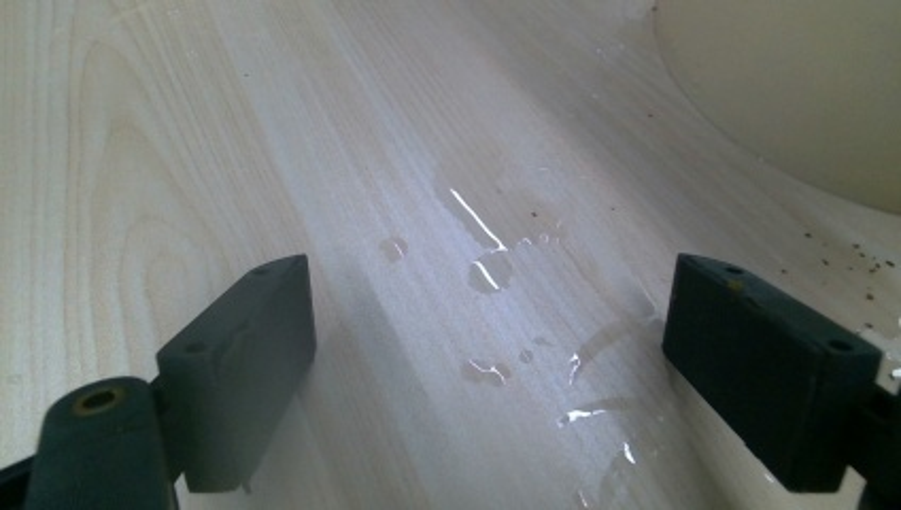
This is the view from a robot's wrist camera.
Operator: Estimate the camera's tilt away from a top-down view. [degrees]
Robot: 29°
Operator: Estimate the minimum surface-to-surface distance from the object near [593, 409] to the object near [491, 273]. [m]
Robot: 0.031 meters
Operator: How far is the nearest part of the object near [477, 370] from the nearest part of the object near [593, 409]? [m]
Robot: 0.013 meters
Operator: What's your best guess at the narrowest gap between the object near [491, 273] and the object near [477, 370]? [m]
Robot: 0.017 meters
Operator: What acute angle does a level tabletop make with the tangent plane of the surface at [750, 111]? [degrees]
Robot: 87°
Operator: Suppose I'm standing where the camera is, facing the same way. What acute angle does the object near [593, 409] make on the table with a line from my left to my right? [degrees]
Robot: 13°
